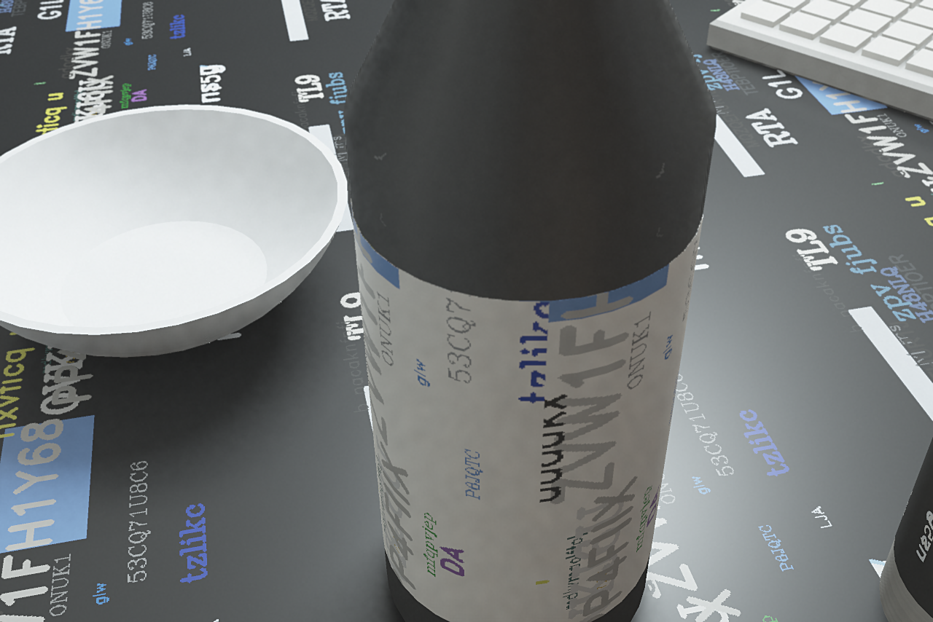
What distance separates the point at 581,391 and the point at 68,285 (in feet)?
0.73

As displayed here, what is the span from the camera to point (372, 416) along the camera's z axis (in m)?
0.23

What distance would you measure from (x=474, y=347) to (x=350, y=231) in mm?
204

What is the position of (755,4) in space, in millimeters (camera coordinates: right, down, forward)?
(129, -137, 484)

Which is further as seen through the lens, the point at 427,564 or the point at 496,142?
the point at 427,564

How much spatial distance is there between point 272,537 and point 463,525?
0.08m

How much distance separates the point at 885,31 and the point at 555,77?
353 mm

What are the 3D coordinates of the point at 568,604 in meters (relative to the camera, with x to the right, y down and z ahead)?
(0.022, 0.063, 0.232)

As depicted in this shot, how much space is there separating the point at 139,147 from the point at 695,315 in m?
0.20

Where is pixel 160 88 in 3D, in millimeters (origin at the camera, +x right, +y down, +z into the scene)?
(-132, -96, 465)

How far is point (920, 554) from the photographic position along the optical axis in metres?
0.24

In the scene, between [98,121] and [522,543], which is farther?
[98,121]

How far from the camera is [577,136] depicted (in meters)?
0.16

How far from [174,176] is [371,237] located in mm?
219

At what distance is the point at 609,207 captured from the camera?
16.7 centimetres

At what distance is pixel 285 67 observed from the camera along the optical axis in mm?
479

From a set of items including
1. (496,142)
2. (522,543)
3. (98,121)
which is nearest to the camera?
(496,142)

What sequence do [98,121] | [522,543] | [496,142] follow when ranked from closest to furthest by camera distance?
[496,142] < [522,543] < [98,121]

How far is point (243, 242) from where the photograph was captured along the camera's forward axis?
1.217ft

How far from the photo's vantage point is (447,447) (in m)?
0.20

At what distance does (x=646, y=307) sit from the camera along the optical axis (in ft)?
0.61

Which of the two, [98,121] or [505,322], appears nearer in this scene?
[505,322]

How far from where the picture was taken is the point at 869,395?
316 mm
